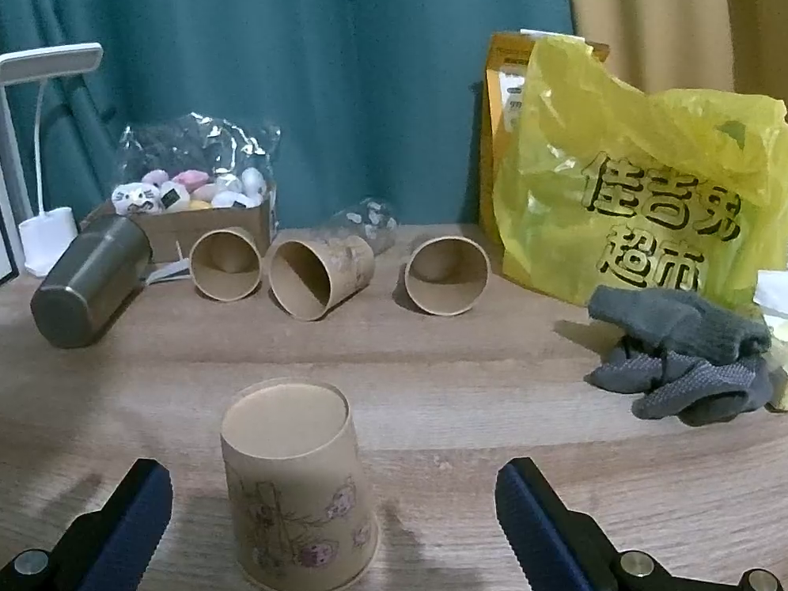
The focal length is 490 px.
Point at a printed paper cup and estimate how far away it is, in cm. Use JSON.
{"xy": [297, 494], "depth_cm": 17.4}
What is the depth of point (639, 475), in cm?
23.2
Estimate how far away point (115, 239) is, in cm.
46.2
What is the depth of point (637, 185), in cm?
37.2
